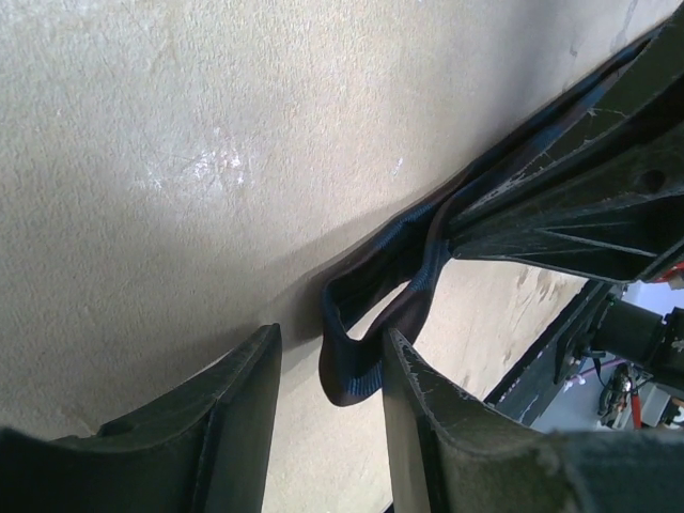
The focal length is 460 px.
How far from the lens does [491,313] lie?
0.313 m

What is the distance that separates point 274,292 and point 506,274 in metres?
0.199

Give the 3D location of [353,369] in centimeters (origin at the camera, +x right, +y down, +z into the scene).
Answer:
(0.4, 3.9, 15.9)

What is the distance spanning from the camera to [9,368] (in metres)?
0.105

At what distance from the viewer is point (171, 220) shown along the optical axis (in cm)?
12.0

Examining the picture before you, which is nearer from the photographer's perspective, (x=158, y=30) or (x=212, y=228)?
(x=158, y=30)

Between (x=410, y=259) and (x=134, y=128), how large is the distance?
123 mm

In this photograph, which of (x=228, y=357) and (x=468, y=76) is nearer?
(x=228, y=357)

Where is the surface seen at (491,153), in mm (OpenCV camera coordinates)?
(74, -51, 227)

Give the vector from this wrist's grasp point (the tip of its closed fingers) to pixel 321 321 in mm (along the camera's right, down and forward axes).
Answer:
(-4, 0, 32)

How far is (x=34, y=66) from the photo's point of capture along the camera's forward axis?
0.291ft

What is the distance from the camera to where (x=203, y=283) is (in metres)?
0.135

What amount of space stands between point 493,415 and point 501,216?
4.80 inches

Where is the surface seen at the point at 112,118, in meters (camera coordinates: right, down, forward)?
(-0.050, -0.030, 0.101)

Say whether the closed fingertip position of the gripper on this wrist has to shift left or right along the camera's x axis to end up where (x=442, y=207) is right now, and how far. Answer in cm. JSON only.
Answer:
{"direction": "right", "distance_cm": 4.8}

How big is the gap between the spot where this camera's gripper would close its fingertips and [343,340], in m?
0.012

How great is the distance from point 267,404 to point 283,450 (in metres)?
0.084

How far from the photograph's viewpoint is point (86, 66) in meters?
0.094

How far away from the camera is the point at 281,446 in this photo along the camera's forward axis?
7.56 inches

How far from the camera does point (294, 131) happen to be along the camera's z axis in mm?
138

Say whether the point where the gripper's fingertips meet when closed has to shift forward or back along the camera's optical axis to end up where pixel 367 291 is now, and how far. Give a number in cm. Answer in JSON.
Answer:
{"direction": "forward", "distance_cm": 3.5}

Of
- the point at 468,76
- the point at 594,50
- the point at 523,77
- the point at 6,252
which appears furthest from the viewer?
the point at 594,50

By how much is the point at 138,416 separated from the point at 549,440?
68 millimetres

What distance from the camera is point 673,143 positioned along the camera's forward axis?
0.142 m

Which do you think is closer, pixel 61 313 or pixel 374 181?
pixel 61 313

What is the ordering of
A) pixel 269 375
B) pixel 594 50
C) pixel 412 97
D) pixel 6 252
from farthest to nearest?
pixel 594 50
pixel 412 97
pixel 269 375
pixel 6 252

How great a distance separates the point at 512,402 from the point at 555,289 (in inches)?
4.46
